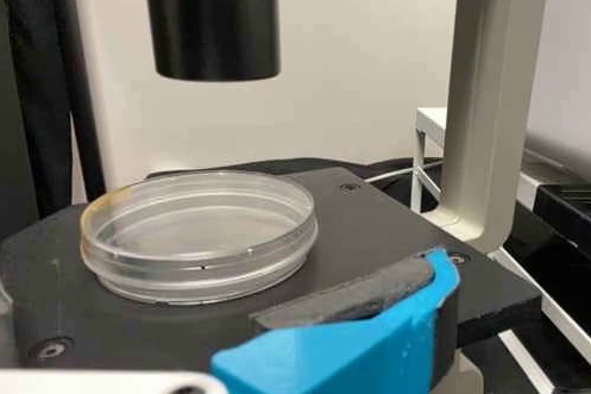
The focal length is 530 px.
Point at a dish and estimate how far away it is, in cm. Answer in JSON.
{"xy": [201, 235], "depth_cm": 24.6}
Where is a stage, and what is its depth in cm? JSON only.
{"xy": [382, 218], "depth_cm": 28.4}
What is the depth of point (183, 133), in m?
1.024
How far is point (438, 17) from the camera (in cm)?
103.6
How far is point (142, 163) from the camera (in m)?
1.028
